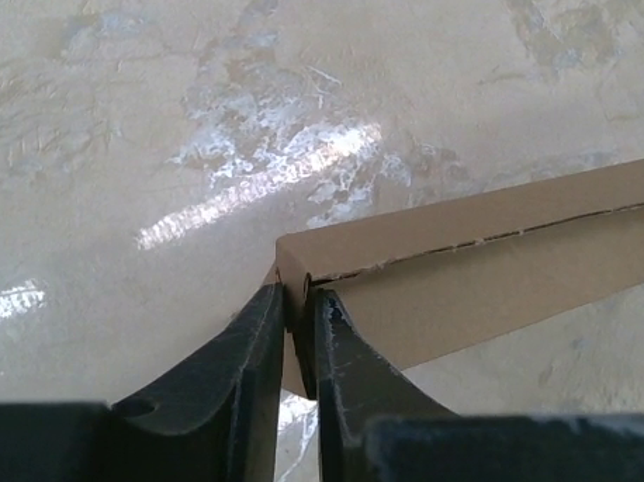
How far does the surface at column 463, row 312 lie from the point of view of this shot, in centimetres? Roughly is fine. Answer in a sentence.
The surface at column 463, row 312 appears at a camera distance of 17 centimetres.
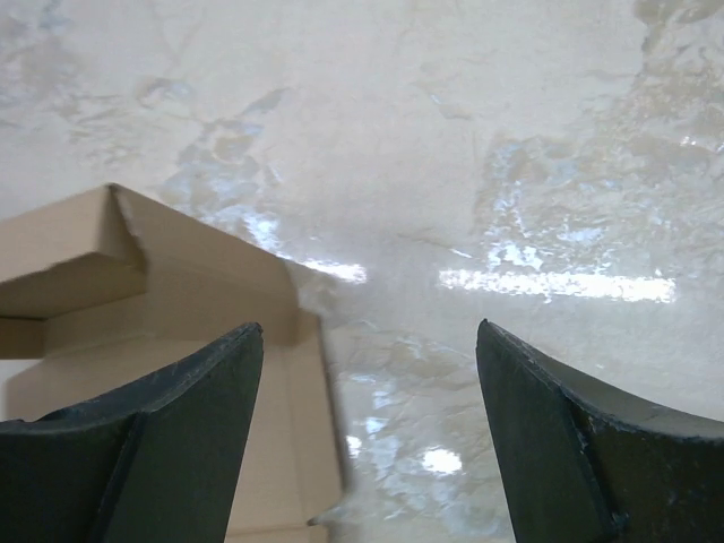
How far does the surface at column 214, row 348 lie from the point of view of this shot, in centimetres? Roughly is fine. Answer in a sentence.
The surface at column 214, row 348 appears at a camera distance of 12 centimetres.
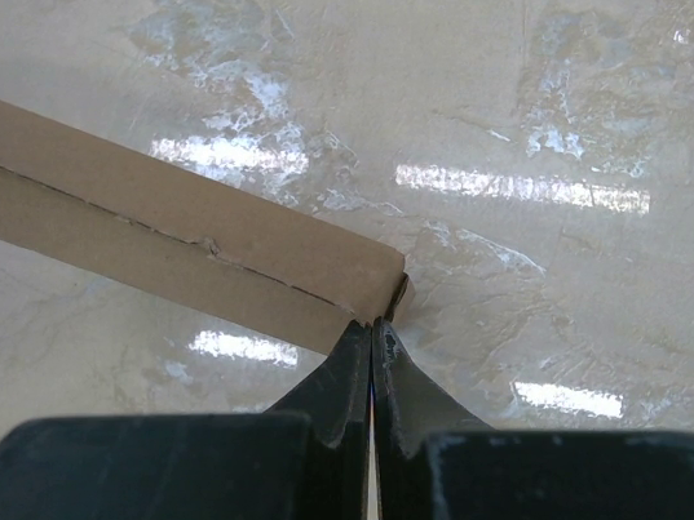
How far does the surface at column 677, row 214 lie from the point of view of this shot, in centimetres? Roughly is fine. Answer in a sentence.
The surface at column 677, row 214 appears at a camera distance of 25 centimetres.
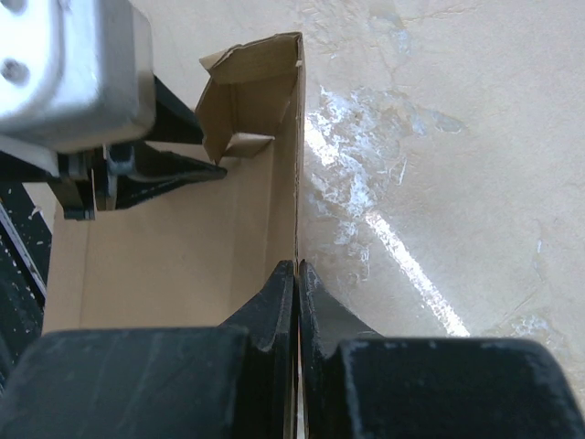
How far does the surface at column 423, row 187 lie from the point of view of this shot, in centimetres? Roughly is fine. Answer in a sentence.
The surface at column 423, row 187 appears at a camera distance of 28 centimetres.
